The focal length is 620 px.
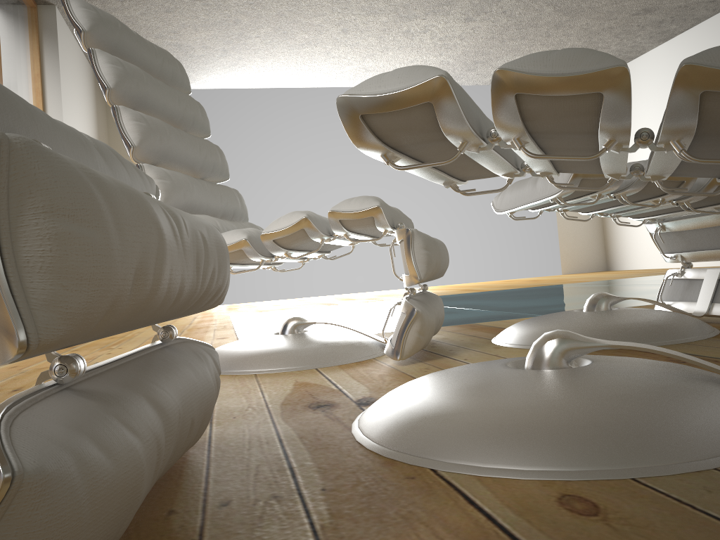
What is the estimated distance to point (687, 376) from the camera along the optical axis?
0.76m

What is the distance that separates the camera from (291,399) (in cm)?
109

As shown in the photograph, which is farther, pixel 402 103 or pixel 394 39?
pixel 394 39

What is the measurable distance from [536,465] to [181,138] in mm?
1386

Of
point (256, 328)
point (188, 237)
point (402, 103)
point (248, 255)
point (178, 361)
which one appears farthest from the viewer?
point (256, 328)

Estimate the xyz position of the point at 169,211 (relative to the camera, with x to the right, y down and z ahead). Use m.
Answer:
(-0.17, -0.04, 0.56)

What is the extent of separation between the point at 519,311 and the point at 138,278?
2328mm

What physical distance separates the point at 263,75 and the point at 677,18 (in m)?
4.22

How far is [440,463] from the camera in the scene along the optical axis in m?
0.65

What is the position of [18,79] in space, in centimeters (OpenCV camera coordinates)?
(-229, -116, 418)

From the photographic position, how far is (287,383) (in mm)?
1261

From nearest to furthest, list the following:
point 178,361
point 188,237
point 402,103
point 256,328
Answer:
point 188,237 → point 402,103 → point 178,361 → point 256,328

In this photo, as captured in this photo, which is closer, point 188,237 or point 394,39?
point 188,237

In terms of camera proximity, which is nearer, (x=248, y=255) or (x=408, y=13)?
(x=248, y=255)

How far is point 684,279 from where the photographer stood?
1796 millimetres

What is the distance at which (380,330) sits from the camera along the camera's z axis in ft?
7.47

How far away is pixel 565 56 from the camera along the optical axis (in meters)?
0.59

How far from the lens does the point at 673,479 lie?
0.56 m

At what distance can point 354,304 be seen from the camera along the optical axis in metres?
4.55

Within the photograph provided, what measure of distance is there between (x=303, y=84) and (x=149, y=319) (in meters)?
6.95

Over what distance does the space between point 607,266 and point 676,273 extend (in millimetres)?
6610

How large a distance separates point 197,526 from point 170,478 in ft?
0.53

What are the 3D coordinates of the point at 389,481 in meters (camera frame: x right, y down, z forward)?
(0.03, 0.23, 0.62)
